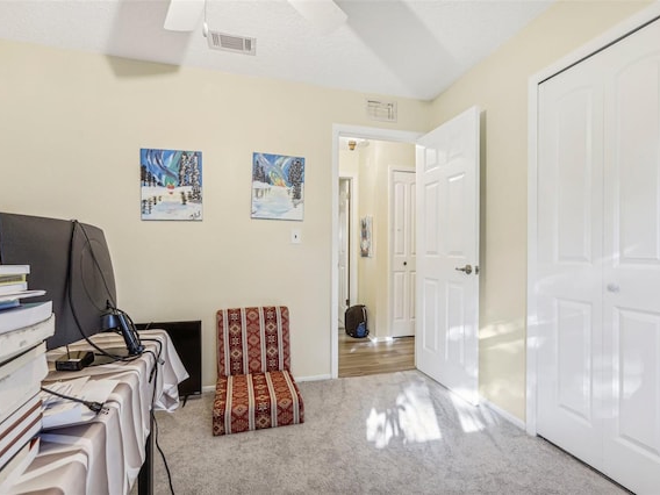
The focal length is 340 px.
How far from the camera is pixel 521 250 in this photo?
205 cm

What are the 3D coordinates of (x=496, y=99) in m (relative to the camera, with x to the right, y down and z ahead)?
(1.14, -1.01, 2.25)

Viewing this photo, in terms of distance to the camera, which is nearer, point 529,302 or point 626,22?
point 626,22

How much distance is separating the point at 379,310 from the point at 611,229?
2791 mm

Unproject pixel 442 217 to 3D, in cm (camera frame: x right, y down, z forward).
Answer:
(89, -23, 263)

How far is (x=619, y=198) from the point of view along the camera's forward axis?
1.49 metres

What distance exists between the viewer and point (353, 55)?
7.72 feet

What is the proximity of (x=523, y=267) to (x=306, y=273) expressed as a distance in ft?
5.24

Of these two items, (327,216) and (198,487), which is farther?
(327,216)

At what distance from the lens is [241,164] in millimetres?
2673

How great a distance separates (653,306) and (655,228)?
1.07 feet

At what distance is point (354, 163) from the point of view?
4.70 m

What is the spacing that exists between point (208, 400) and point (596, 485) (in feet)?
7.56

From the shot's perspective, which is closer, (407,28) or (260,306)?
(407,28)

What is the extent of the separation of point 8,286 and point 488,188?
96.8 inches

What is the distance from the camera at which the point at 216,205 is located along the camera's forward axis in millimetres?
2630

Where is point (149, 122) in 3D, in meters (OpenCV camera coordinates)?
(-1.32, -0.91, 2.51)

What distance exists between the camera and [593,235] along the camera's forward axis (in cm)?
161

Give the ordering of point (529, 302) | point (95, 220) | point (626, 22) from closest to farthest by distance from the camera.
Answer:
point (626, 22) < point (529, 302) < point (95, 220)

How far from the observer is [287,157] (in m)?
2.75

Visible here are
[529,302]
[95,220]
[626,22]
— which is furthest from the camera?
[95,220]

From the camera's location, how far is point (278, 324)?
2592 millimetres

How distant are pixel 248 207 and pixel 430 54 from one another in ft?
5.70
